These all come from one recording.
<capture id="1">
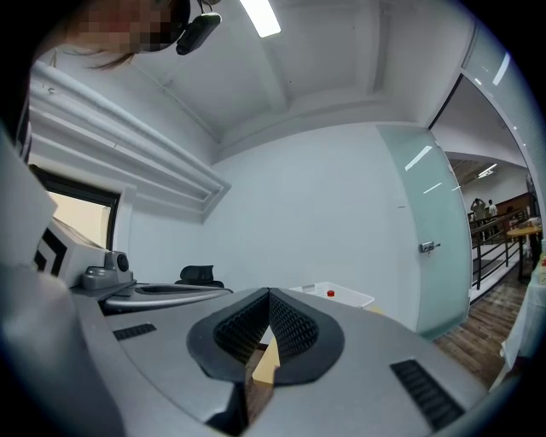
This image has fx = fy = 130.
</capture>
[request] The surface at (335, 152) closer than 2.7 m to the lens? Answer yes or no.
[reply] Yes.
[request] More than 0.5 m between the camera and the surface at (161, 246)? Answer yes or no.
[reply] Yes.
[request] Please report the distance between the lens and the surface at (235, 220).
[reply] 1.48 m.
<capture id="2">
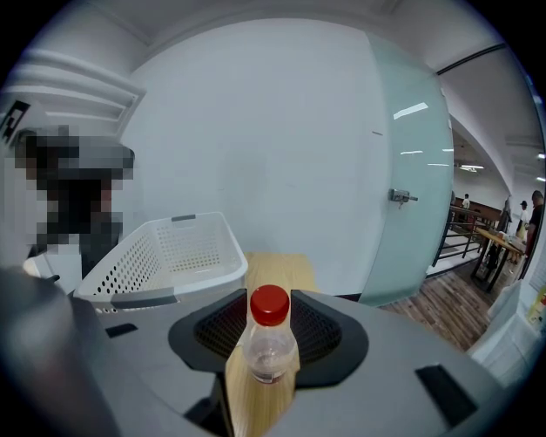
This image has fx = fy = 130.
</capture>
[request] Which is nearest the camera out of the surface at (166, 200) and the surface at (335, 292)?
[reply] The surface at (166, 200).
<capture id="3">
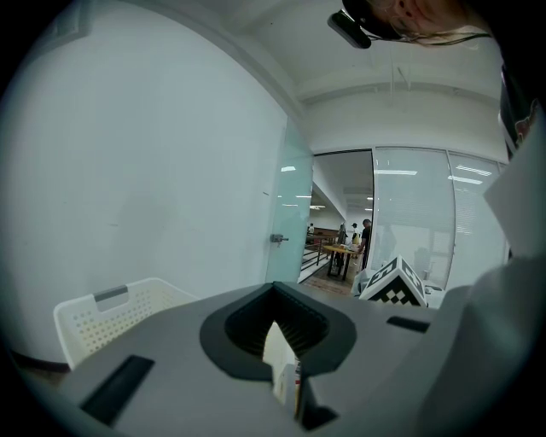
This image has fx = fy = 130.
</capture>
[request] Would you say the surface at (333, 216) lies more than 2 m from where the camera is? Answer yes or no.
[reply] Yes.
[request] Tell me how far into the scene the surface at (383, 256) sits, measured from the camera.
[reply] 1.29 m.
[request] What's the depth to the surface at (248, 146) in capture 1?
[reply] 1.79 m.
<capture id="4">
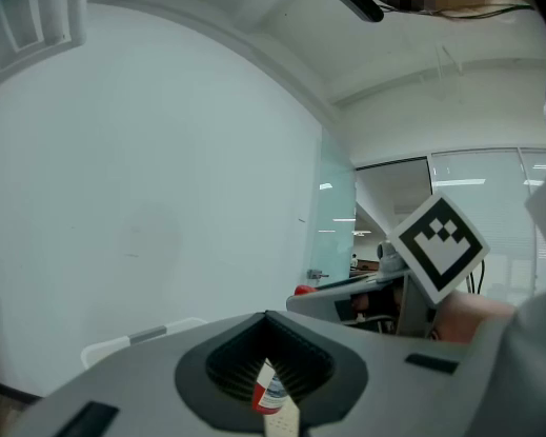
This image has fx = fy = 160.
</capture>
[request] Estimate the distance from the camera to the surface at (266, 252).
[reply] 1.03 m.
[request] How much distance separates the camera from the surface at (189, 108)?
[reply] 0.71 m.
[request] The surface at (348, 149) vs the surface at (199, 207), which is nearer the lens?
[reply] The surface at (199, 207).
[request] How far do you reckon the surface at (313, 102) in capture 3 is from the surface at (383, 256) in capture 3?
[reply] 2.90 m.
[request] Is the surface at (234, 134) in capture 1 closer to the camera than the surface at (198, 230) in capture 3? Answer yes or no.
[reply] No.
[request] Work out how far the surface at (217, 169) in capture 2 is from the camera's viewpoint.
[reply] 0.81 m.
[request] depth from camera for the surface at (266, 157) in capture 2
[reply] 0.78 m.
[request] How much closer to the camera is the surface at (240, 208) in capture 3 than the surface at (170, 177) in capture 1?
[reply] 0.19 m.
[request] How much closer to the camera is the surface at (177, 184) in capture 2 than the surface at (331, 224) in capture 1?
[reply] 0.29 m.
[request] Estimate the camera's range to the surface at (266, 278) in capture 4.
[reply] 1.02 m.
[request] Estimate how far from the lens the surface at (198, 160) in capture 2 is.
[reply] 0.80 m.
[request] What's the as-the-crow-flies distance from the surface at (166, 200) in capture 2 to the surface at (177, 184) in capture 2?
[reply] 0.19 m.
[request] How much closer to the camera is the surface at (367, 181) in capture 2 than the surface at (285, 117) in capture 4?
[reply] 0.44 m.
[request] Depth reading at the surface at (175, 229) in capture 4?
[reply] 0.67 m.
